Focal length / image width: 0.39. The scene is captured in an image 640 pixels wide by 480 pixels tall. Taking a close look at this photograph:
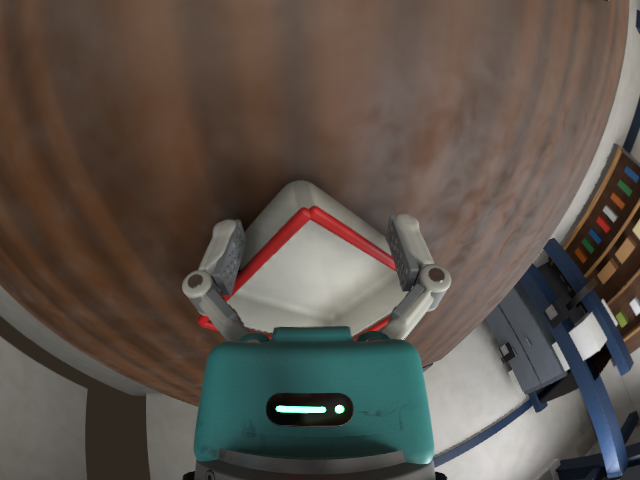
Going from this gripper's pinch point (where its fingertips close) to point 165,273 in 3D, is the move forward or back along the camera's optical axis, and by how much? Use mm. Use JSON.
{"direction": "forward", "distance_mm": 27}

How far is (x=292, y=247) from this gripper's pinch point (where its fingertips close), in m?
0.04

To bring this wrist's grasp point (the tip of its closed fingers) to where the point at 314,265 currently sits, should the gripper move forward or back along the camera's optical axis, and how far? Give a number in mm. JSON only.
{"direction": "forward", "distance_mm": 50}

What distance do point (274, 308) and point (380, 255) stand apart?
102 mm

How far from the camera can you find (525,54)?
8.5 centimetres

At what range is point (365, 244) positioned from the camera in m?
0.12

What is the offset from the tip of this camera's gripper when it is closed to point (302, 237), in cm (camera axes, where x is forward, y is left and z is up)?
(2.9, 0.8, -0.5)

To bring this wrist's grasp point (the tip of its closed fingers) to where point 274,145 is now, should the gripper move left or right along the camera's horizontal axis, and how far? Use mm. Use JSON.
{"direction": "left", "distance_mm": 18}

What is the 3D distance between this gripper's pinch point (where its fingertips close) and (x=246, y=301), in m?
0.09

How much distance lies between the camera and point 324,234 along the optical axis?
0.15m

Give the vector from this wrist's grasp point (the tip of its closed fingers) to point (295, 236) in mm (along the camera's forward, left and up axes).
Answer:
(27, 12, -4)

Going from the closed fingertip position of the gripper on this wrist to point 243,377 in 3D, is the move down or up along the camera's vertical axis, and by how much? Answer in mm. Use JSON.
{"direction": "down", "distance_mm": 38}

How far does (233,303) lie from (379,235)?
10.7 centimetres

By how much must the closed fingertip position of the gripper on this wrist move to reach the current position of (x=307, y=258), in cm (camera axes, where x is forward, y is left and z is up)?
(4.3, 0.6, -1.8)

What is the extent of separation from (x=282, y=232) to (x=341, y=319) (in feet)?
0.49

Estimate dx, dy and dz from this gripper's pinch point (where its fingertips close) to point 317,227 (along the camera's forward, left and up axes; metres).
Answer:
(0.026, -0.001, 0.001)

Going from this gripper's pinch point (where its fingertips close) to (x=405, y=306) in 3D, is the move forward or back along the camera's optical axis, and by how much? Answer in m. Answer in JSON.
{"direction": "back", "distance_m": 0.041}

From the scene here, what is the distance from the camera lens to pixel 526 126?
12.4 cm

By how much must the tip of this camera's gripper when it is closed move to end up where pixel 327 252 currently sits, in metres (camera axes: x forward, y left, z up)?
(0.043, -0.007, -0.014)

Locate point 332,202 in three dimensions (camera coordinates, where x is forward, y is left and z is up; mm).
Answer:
(125, -6, 19)
